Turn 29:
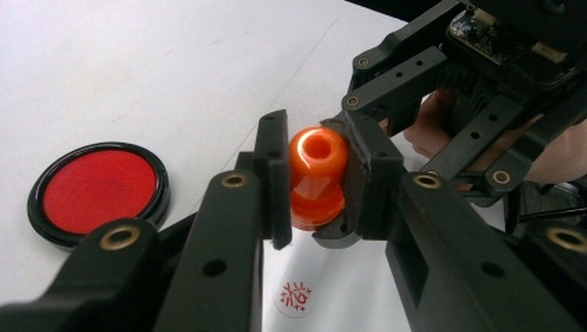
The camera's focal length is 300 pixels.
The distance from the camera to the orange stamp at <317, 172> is 3.8 inches.
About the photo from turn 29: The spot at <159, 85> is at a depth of 9.6 inches.
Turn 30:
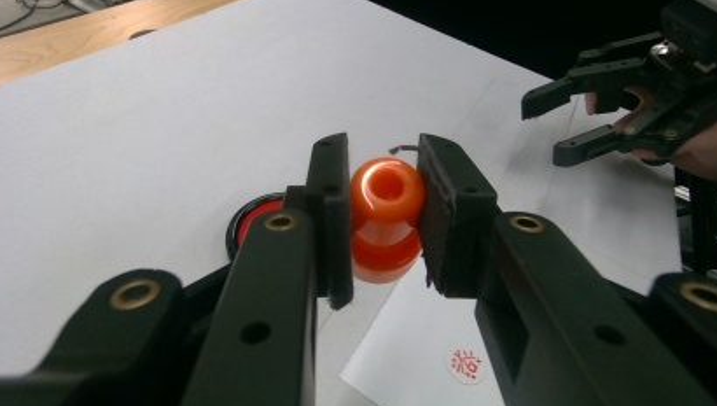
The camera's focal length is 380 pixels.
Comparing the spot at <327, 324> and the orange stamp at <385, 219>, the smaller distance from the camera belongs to the orange stamp at <385, 219>.
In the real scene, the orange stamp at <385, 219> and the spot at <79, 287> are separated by 7.1 inches, point to point.
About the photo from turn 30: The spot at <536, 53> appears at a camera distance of 20.9 inches.
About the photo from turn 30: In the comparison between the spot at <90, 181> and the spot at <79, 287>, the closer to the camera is the spot at <79, 287>.
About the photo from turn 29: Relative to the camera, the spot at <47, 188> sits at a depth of 6.3 inches.
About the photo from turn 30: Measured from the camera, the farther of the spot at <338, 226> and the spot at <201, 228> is the spot at <201, 228>.
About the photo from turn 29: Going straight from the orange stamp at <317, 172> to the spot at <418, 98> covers 2.9 inches.
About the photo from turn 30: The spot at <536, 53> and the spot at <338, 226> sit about 22.0 inches from each other.
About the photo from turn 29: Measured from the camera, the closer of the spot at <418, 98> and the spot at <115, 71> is the spot at <418, 98>.
